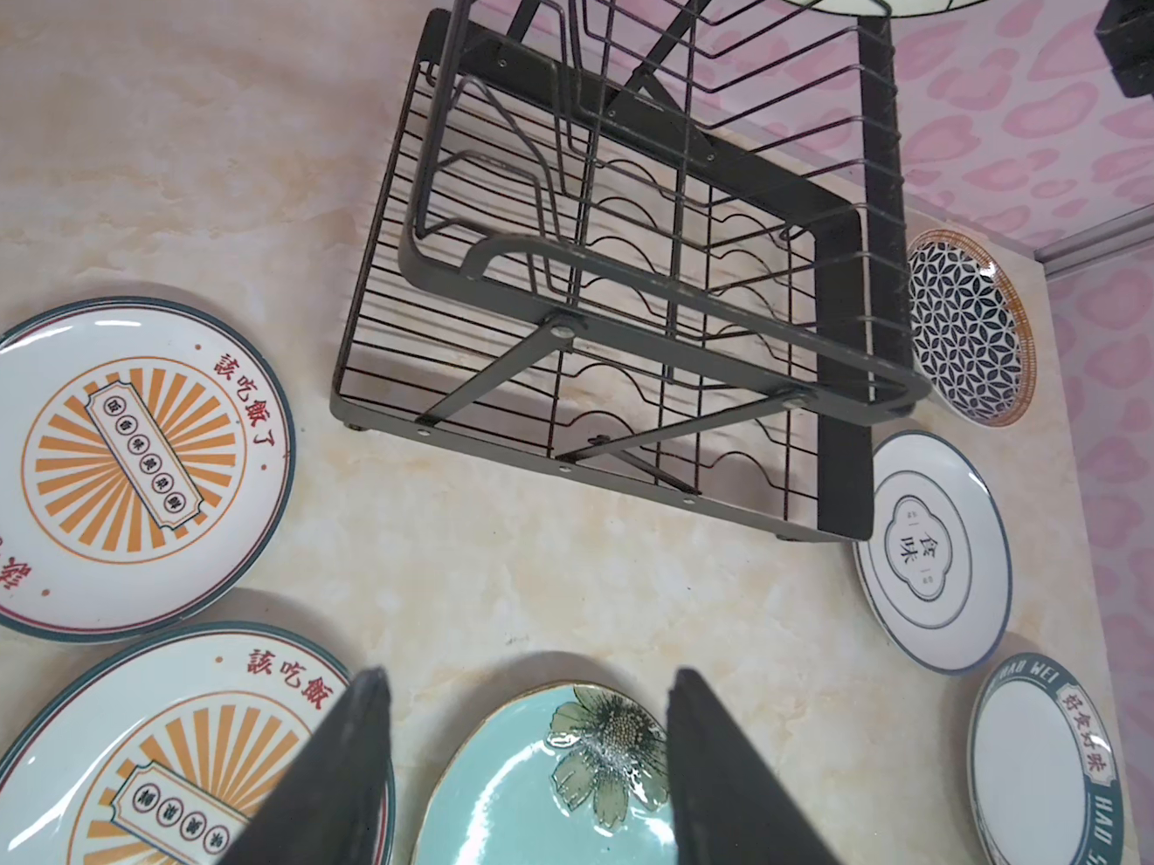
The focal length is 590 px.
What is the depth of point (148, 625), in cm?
31.8
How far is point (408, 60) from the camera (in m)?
0.478
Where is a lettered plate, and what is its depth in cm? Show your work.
Pixel: (106, 454)
Opposite edges: (85, 302), (122, 636)
Size in pixels = sqrt((122 - 85)^2 + (636 - 302)^2) = 336 px
Actual size: about 17.8 cm
Depth = focal length * actual size / size in pixels = 590 * 17.8 / 336 = 31.3 cm
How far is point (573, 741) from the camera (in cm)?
39.0
